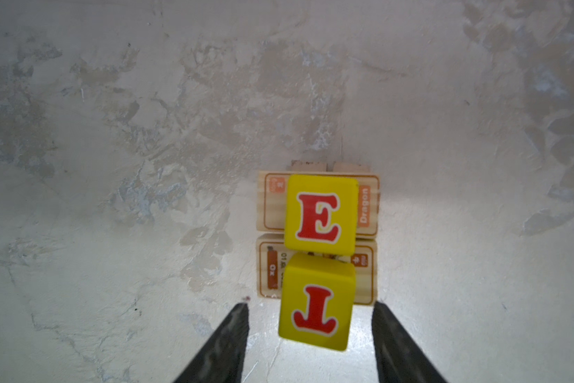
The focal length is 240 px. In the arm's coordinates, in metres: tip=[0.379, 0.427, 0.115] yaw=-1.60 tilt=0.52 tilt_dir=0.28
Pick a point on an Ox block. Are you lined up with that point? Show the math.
Ox block: at (270, 270)
Spot straight below the gripper: (309, 318)
Gap right in the image ~ -0.023 m
Gap up in the image ~ 0.011 m
Image right, in the arm's axes = (cos(yaw), sin(yaw)) = (cos(-1.60), sin(-1.60)) = (-0.029, -1.000)
Image up, in the arm's axes = (-sin(yaw), cos(yaw)) = (1.000, -0.029)
Move = gap right * image right + gap up * image up = -0.023 * (-0.029, -1.000) + 0.011 * (1.000, -0.029) = (0.012, 0.023) m
Goal = tip + move = (0.379, 0.427) + (0.012, 0.023) = (0.391, 0.450) m
Length of the move = sqrt(0.012**2 + 0.023**2) = 0.026 m
Lined up (within 0.02 m)? 0.026 >= 0.02, so no
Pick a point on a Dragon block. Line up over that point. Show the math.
Dragon block: at (369, 204)
Spot straight below the gripper: (309, 318)
Gap right in the image ~ 0.026 m
Gap up in the image ~ 0.042 m
Image right, in the arm's axes = (cos(yaw), sin(yaw)) = (cos(-1.60), sin(-1.60)) = (-0.029, -1.000)
Image up, in the arm's axes = (-sin(yaw), cos(yaw)) = (1.000, -0.029)
Move = gap right * image right + gap up * image up = 0.026 * (-0.029, -1.000) + 0.042 * (1.000, -0.029) = (0.041, -0.027) m
Goal = tip + move = (0.379, 0.427) + (0.041, -0.027) = (0.420, 0.400) m
Length of the move = sqrt(0.041**2 + (-0.027)**2) = 0.049 m
Lined up before moving (within 0.02 m)? 0.049 >= 0.02, so no
